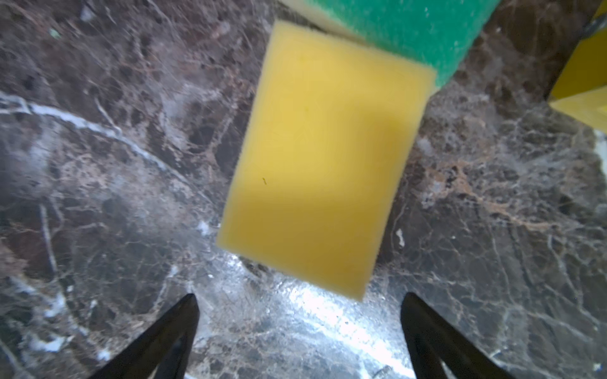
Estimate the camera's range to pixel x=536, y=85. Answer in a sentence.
In this image, the depth of pixel x=536, y=85 is roughly 111 mm.
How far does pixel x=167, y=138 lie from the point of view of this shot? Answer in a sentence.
The distance between the lens and pixel x=167, y=138 is 128 mm.
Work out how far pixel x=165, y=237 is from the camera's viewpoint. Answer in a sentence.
The range from the camera to pixel x=165, y=237 is 131 mm.
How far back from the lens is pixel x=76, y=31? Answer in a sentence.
Seen from the camera, pixel x=76, y=31 lies at a depth of 129 mm.
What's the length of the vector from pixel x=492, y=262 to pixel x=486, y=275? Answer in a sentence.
The vector from pixel x=492, y=262 to pixel x=486, y=275 has a length of 7 mm.
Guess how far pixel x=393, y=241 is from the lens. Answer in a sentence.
Seen from the camera, pixel x=393, y=241 lies at a depth of 120 mm.
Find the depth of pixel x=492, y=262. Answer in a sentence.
The range from the camera to pixel x=492, y=262 is 117 mm.
